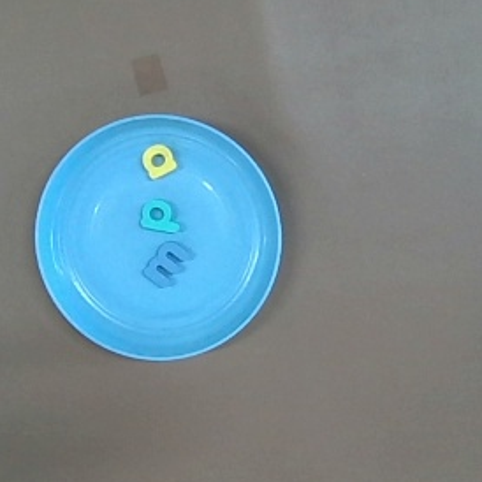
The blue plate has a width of 19.5 centimeters.
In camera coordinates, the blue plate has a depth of 56.3 centimeters.
